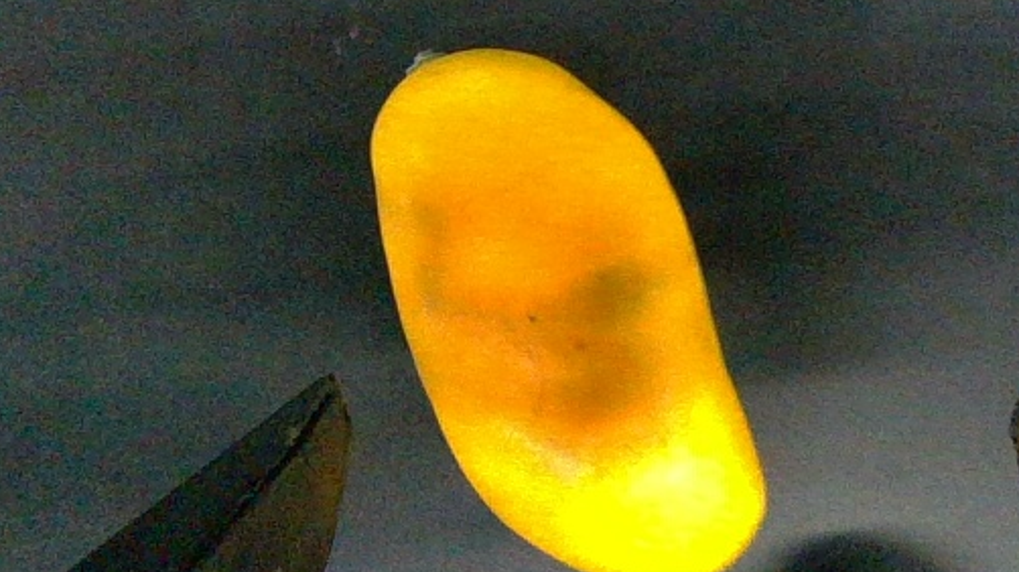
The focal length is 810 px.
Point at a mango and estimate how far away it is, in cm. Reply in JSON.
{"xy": [555, 305], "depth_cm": 14.9}
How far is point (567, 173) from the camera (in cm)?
15.8
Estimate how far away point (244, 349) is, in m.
0.21
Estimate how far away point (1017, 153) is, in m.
0.20
